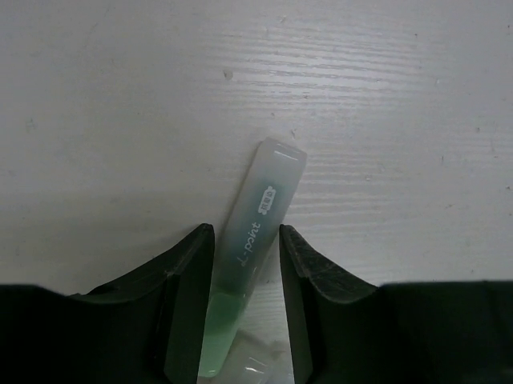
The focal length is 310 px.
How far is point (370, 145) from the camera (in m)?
0.159
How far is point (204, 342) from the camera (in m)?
0.151
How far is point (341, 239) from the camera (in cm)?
16.4
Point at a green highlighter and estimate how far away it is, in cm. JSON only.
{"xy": [271, 182], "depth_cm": 14.8}
